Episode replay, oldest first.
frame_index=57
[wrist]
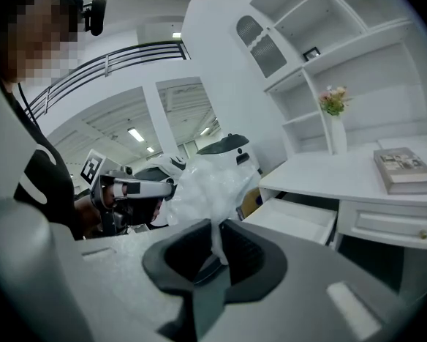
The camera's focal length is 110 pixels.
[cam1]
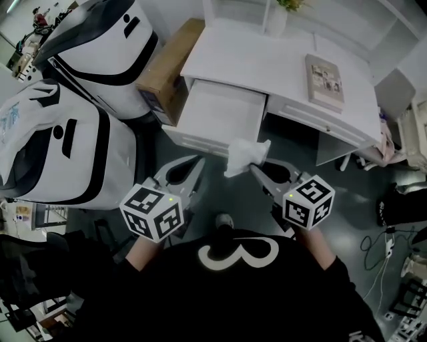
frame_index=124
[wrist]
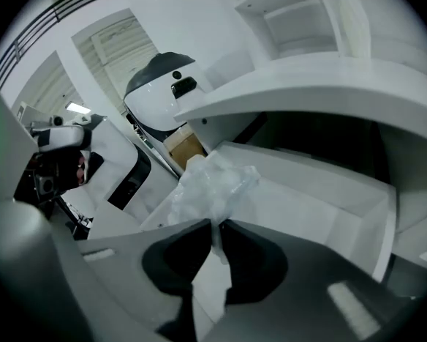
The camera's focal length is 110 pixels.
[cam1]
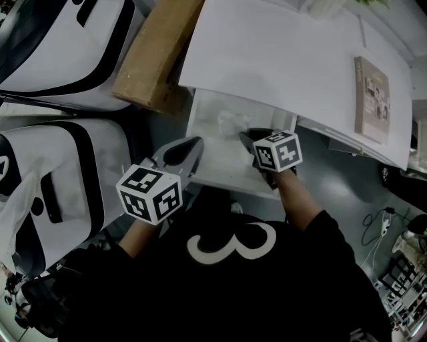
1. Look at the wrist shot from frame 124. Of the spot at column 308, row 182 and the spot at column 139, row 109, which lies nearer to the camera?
the spot at column 308, row 182
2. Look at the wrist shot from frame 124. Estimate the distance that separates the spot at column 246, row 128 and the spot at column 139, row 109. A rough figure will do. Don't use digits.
sixty-three centimetres
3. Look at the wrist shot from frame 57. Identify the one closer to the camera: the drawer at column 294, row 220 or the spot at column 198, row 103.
the drawer at column 294, row 220
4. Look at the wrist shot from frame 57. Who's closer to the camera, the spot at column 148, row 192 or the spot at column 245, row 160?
the spot at column 148, row 192
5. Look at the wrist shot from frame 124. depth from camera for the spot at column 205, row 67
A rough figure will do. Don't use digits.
seventy-two centimetres
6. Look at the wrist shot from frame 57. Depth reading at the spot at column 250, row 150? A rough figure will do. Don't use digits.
one hundred eight centimetres
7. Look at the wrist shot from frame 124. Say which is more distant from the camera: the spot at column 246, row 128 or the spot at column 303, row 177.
the spot at column 246, row 128
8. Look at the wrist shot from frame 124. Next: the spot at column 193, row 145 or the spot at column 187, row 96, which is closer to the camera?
the spot at column 193, row 145
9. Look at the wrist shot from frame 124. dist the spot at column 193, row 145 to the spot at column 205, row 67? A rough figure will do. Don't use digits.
eighty-five centimetres
